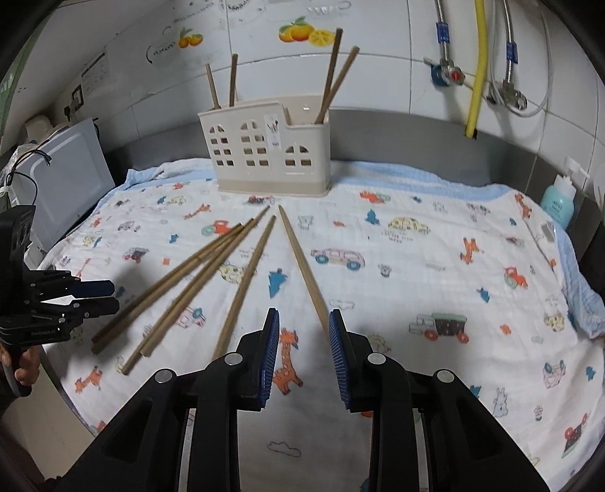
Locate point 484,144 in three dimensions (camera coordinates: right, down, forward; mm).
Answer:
(344, -212, 298)

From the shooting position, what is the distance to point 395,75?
28.9cm

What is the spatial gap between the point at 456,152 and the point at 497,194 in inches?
4.26

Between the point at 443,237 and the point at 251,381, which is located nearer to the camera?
the point at 251,381

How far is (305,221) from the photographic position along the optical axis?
287 millimetres

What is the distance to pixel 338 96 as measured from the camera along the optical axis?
1.127ft

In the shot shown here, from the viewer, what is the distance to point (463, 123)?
30.5cm

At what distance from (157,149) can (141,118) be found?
0.395 ft

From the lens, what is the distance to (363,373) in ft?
0.243

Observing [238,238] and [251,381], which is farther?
[238,238]

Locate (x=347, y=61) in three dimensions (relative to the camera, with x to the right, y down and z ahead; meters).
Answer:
(0.045, -0.194, 0.166)

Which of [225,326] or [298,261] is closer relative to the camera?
[225,326]

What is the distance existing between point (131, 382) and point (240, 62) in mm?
520

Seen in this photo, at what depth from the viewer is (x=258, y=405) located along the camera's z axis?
0.064 meters

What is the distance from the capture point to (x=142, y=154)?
1.549ft

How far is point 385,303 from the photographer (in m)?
0.193

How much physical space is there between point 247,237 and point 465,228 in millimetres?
285

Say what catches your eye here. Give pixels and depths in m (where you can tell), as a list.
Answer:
- blue bottle [558,201]
- white appliance [64,178]
- holder [269,155]: 0.302 m
- yellow hose [483,64]
